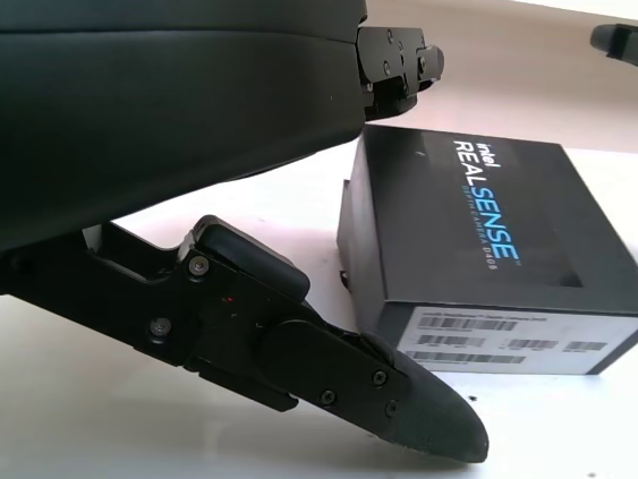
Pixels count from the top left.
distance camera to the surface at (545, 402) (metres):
0.154
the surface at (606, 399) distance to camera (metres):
0.159
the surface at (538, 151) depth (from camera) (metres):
0.180
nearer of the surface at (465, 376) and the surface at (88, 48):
surface at (88, 48)
